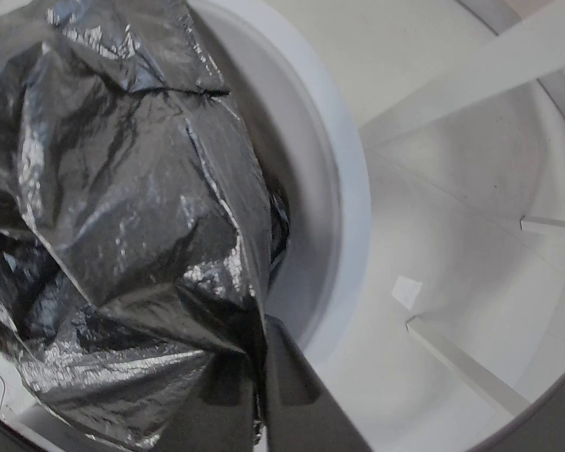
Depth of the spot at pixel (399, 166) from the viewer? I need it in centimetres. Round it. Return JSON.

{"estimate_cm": 32}

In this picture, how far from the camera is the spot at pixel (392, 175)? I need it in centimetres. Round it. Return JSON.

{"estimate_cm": 32}

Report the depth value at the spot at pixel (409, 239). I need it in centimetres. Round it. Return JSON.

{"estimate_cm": 34}

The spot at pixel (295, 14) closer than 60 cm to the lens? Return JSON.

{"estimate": true}

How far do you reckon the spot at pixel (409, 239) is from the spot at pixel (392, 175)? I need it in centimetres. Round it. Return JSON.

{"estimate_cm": 10}

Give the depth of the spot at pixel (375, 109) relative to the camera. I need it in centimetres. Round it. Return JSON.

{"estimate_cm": 30}

